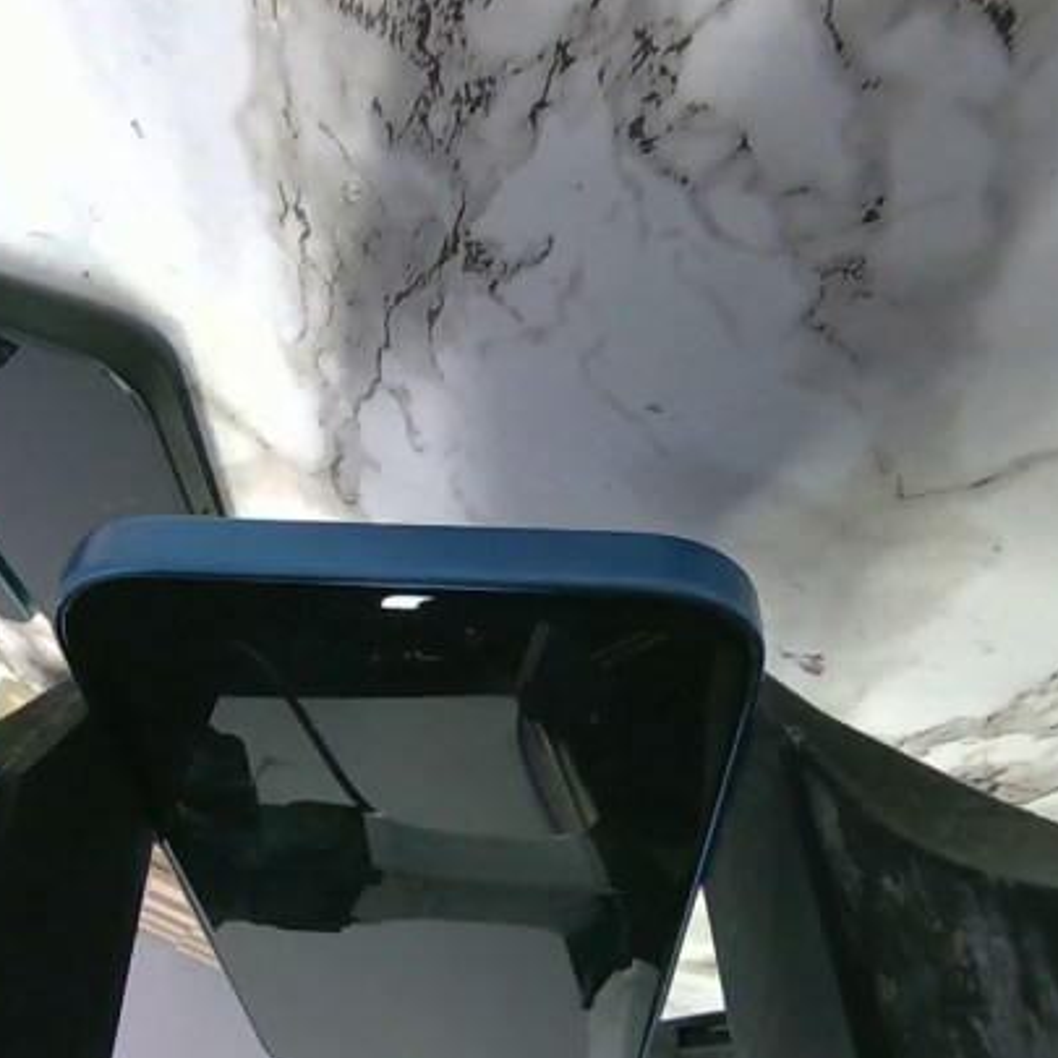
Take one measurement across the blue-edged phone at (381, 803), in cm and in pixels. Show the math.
Real size: about 6.8 cm
Endpoints: (146, 796), (718, 815)
Size in pixels = sqrt((718 - 146)^2 + (815 - 796)^2) = 572 px
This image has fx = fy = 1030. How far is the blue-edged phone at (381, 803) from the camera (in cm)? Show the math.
Distance from the camera = focal length * real size / size in pixels = 1030 * 6.8 / 572 = 12.2 cm
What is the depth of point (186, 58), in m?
0.125
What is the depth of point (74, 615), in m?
0.102
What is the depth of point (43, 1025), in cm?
10.2
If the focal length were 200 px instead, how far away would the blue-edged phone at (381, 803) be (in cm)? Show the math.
Distance from the camera = focal length * real size / size in pixels = 200 * 6.8 / 572 = 2.4 cm
